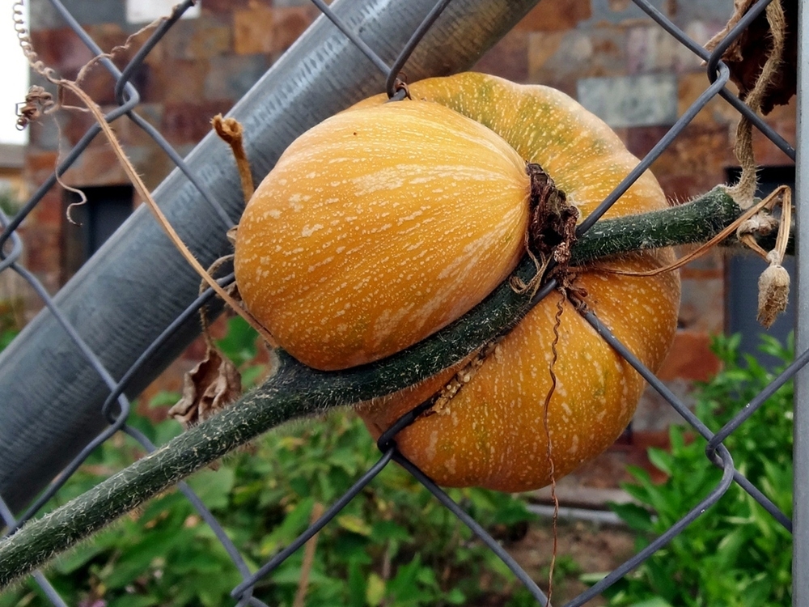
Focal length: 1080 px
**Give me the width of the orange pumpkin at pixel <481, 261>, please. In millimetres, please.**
106 millimetres

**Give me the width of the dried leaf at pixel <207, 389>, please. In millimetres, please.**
15 millimetres

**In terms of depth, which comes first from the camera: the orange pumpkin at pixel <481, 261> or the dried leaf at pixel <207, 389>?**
the orange pumpkin

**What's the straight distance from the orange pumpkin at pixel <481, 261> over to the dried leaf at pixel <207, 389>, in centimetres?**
10.0 centimetres

